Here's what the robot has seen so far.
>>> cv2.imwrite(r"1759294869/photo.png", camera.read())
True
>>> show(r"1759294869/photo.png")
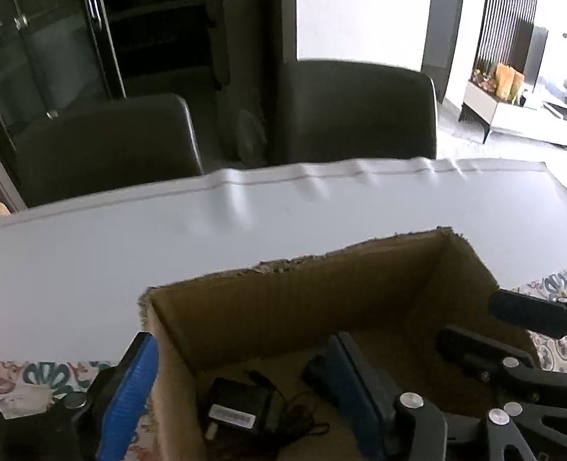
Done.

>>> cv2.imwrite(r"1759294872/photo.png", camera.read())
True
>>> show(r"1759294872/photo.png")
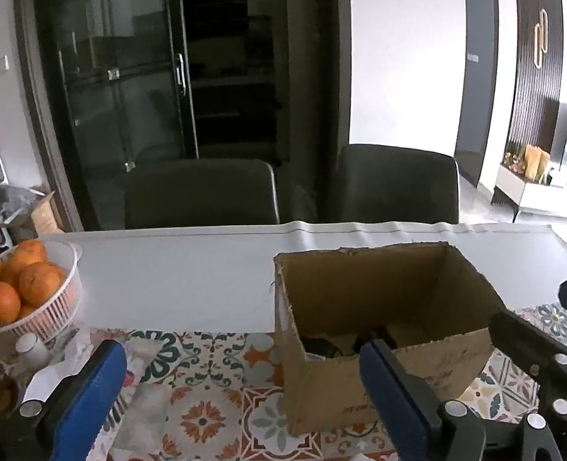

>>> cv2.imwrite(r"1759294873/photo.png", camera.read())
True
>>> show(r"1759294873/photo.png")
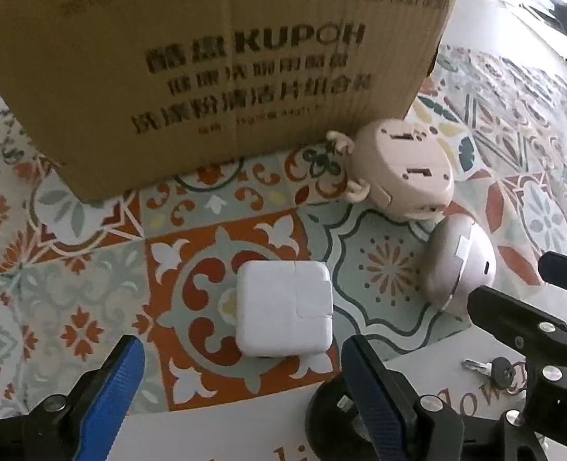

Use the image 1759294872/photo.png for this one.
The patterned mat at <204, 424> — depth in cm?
31.9
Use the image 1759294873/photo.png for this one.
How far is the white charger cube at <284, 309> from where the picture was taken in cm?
14.0
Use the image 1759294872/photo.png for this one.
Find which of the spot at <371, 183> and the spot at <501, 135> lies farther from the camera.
spot at <501, 135>
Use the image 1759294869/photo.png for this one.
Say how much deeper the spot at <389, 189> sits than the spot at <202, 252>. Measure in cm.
10.0
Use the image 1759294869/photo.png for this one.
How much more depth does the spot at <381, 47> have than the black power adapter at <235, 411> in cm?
96.0
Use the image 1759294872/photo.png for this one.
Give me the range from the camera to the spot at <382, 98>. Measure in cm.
135.3
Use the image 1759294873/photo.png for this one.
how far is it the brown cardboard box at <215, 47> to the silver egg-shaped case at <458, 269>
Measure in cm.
16.1
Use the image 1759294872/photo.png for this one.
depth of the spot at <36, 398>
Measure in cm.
22.3
